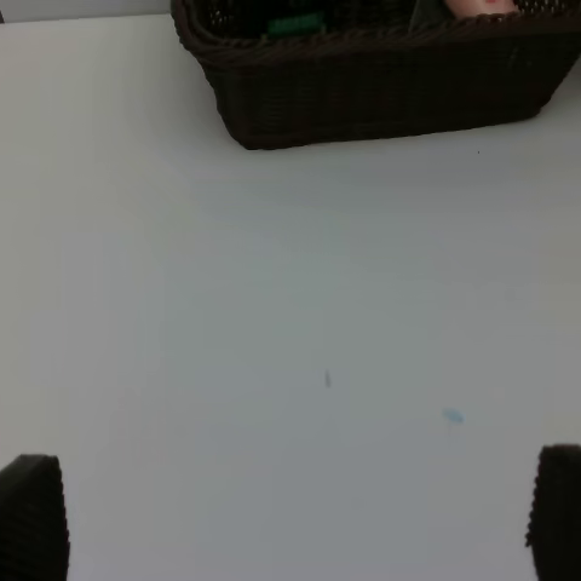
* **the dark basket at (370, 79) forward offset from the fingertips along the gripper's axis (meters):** 0.40
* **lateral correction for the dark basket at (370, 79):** right
